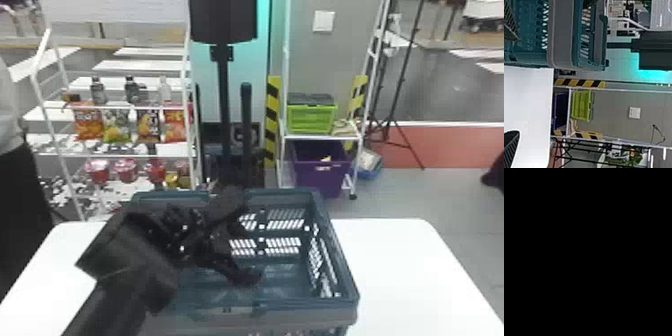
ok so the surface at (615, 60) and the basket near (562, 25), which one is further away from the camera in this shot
Between the basket near (562, 25) and the surface at (615, 60), the one that lies farther from the camera is the surface at (615, 60).

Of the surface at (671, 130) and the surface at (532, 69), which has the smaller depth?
In this photo, of the surface at (671, 130) and the surface at (532, 69), the one closer to the camera is the surface at (532, 69).

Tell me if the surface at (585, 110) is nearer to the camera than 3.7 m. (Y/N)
Y.

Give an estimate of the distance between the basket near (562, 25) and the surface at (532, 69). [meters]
The basket near (562, 25) and the surface at (532, 69) sit about 0.35 m from each other.

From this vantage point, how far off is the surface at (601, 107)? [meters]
The depth at the surface at (601, 107) is 2.33 m.

